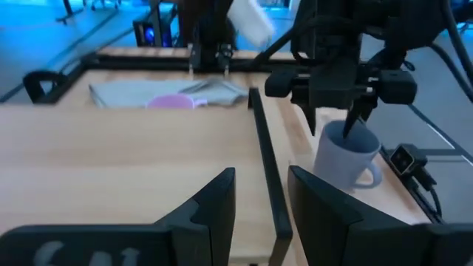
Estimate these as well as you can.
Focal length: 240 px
Prompt: Tell me if the mug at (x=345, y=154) is on the right or left side of the gripper as shown in the photo.
Response: right

Prompt: Does the gripper have to shift right to be in line with the handle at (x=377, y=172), which stays put?
Response: yes

